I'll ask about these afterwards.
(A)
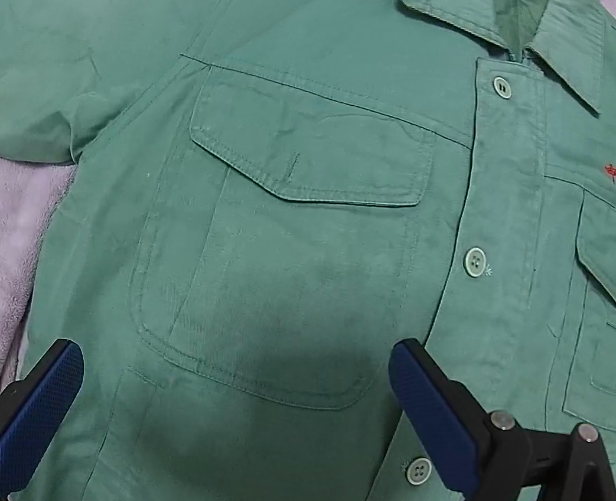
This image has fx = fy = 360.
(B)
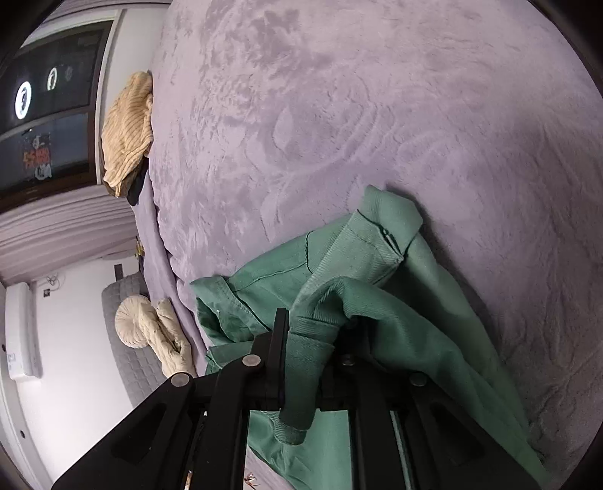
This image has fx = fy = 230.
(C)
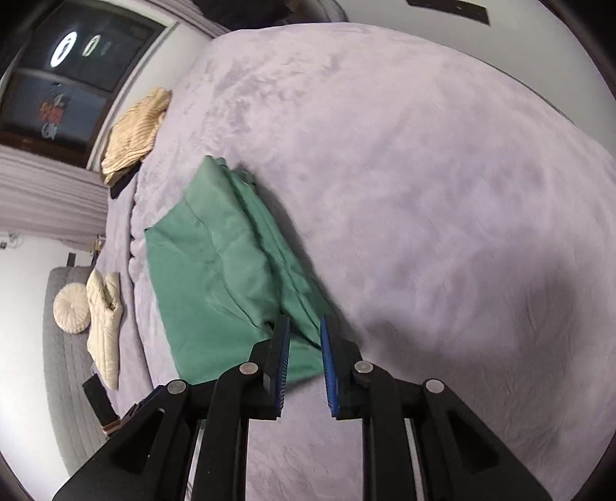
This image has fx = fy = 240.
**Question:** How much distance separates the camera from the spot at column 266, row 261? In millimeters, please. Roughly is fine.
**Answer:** The depth is 199 millimeters.

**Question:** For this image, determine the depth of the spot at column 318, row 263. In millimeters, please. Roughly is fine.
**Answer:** Roughly 202 millimeters.

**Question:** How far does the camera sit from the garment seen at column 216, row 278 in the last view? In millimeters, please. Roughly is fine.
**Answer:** It's roughly 251 millimeters from the lens.

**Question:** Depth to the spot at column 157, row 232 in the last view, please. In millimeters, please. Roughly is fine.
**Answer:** The spot at column 157, row 232 in the last view sits about 333 millimeters away.

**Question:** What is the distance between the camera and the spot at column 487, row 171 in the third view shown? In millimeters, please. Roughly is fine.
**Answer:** About 114 millimeters.

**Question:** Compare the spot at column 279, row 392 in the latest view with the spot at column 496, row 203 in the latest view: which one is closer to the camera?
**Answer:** The nearer one is the spot at column 279, row 392 in the latest view.

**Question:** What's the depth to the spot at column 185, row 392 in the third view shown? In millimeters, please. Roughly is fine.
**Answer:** Its depth is about 63 millimeters.

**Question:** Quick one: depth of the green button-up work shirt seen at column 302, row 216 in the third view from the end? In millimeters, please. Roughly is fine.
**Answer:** Its depth is about 184 millimeters.

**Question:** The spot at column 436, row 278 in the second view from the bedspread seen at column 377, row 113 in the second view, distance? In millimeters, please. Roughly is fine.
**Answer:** Somewhere around 78 millimeters.

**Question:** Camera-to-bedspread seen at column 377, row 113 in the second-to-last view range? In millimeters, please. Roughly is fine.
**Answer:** It's roughly 88 millimeters from the lens.

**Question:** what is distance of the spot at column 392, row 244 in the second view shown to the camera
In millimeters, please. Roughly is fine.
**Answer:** Looks like 87 millimeters.

